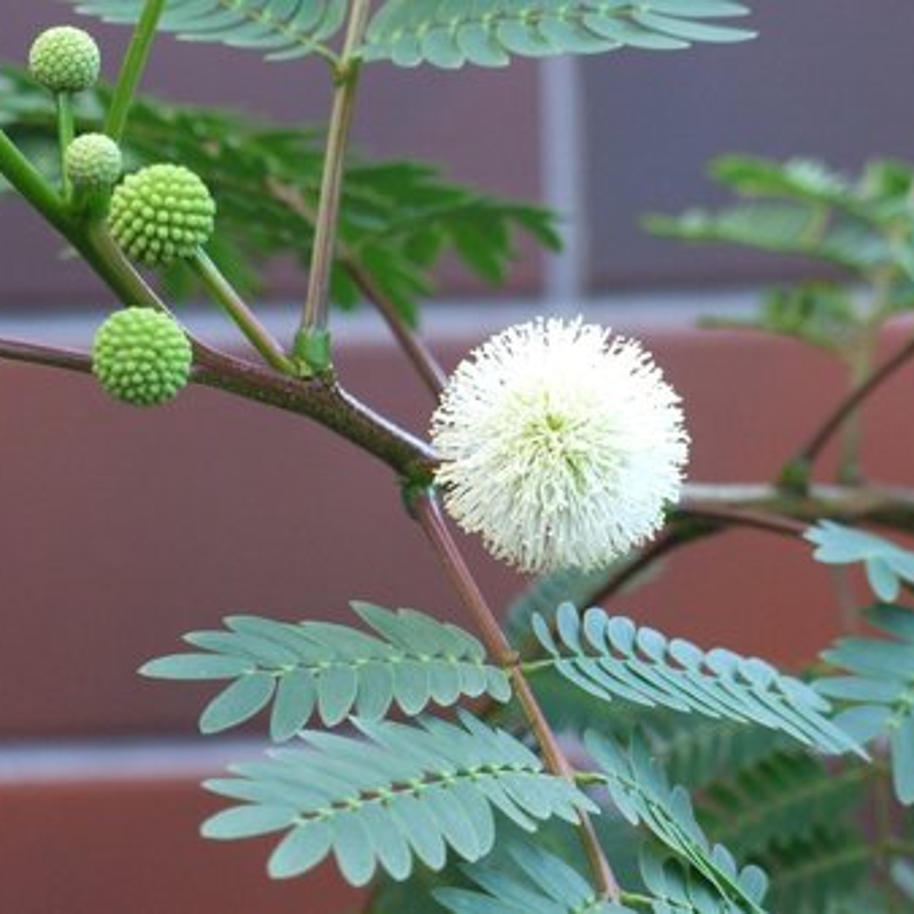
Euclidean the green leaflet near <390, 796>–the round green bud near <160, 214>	0.059 m
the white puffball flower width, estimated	0.024 m
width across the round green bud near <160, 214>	0.010 m
